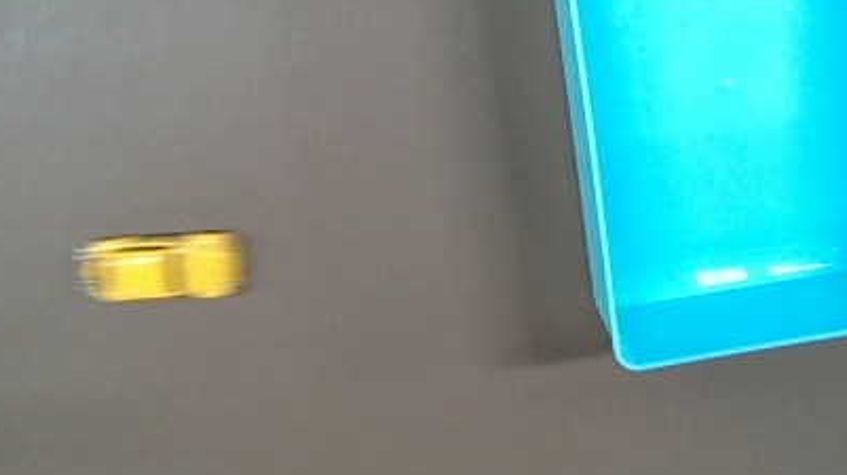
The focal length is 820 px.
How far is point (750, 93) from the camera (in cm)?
59.1
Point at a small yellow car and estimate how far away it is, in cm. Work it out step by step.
Position in the image: (136, 267)
Endpoints: (81, 270), (246, 262)
Size in the image = √((246 - 81)² + (270 - 262)²) = 165 px
Physical size ≈ 12.4 cm
Distance from the camera = focal length × physical size / size in the image = 820 × 12.4 / 165 = 61.6 cm
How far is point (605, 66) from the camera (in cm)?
58.7
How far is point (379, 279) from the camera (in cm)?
61.0
